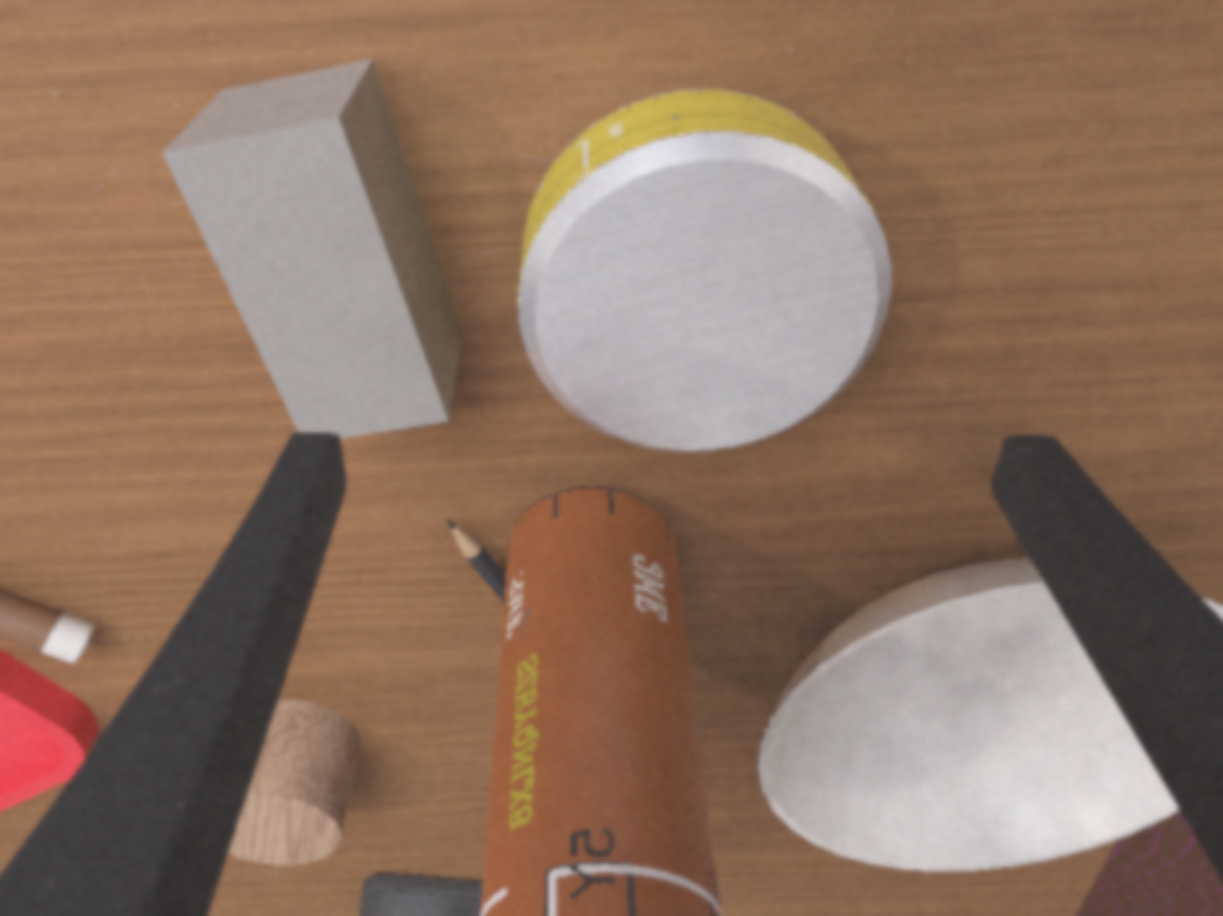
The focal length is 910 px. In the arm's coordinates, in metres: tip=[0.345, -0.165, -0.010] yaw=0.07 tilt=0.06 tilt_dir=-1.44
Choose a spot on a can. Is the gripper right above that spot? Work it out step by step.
Can: at (701, 271)
Spot straight below the gripper: (640, 233)
Gap right in the image ≈ 0.013 m
Gap up in the image ≈ -0.009 m
Image right, in the arm's axes = (cos(yaw), sin(yaw)) = (cos(0.07), sin(0.07)) = (0.998, 0.070)
Image up, in the arm's axes = (-sin(yaw), cos(yaw)) = (-0.070, 0.998)
Move = gap right × image right + gap up × image up = 0.013 × (0.998, 0.070) + (-0.009) × (-0.070, 0.998) = (0.014, -0.008) m
New position = tip + move = (0.345, -0.165) + (0.014, -0.008) = (0.359, -0.173) m
Length of the move = √(0.014² + (-0.008)²) = 0.016 m
Lined up (within 0.02 m)? 0.016 < 0.02, so yes
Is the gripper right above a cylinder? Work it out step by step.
Cylinder: at (297, 787)
Spot straight below the gripper: (640, 233)
Gap right in the image ≈ -0.108 m
Gap up in the image ≈ -0.217 m
Image right, in the arm's axes = (cos(yaw), sin(yaw)) = (cos(0.07), sin(0.07)) = (0.998, 0.070)
Image up, in the arm's axes = (-sin(yaw), cos(yaw)) = (-0.070, 0.998)
Move = gap right × image right + gap up × image up = -0.108 × (0.998, 0.070) + (-0.217) × (-0.070, 0.998) = (-0.093, -0.224) m
New position = tip + move = (0.345, -0.165) + (-0.093, -0.224) = (0.252, -0.389) m
Length of the move = √((-0.093)² + (-0.224)²) = 0.243 m
Lined up (within 0.02 m)? 0.243 ≥ 0.02, so no
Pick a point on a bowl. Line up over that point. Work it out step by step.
Bowl: at (961, 732)
Spot straight below the gripper: (640, 233)
Gap right in the image ≈ 0.137 m
Gap up in the image ≈ -0.227 m
Image right, in the arm's axes = (cos(yaw), sin(yaw)) = (cos(0.07), sin(0.07)) = (0.998, 0.070)
Image up, in the arm's axes = (-sin(yaw), cos(yaw)) = (-0.070, 0.998)
Move = gap right × image right + gap up × image up = 0.137 × (0.998, 0.070) + (-0.227) × (-0.070, 0.998) = (0.153, -0.217) m
New position = tip + move = (0.345, -0.165) + (0.153, -0.217) = (0.498, -0.382) m
Length of the move = √(0.153² + (-0.217)²) = 0.266 m
Lined up before moving (within 0.02 m)? 0.266 ≥ 0.02, so no
